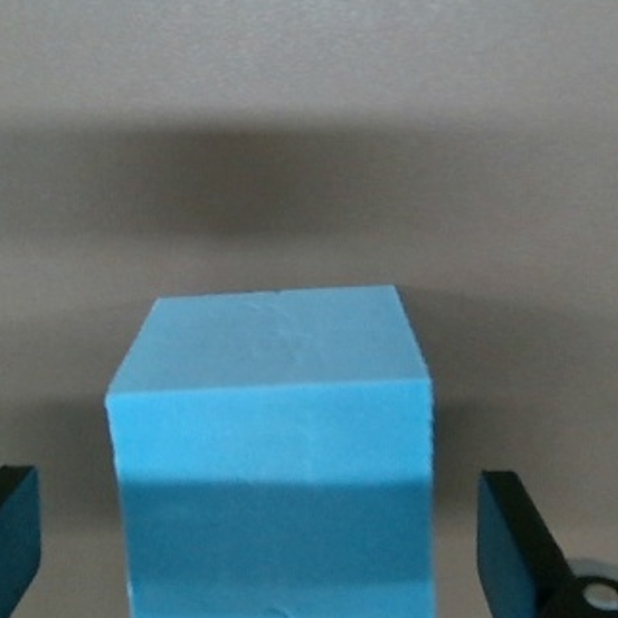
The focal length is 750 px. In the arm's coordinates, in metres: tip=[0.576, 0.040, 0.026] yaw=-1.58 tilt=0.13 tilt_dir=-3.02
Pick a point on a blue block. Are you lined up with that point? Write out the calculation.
Blue block: at (270, 414)
Where the gripper would land: (261, 484)
Error right in the image: about 0.004 m
Error up in the image: about 0.028 m
Image right, in the arm's axes = (cos(yaw), sin(yaw)) = (cos(-1.58), sin(-1.58)) = (-0.009, -1.000)
Image up, in the arm's axes = (-sin(yaw), cos(yaw)) = (1.000, -0.009)
Move = error right * image right + error up * image up = 0.004 * (-0.009, -1.000) + 0.028 * (1.000, -0.009) = (0.028, -0.004) m
New position = tip + move = (0.576, 0.040) + (0.028, -0.004) = (0.604, 0.036) m
Length of the move = sqrt(0.028^2 + (-0.004)^2) = 0.028 m
Lined up (within 0.02 m)? 0.028 >= 0.02, so no
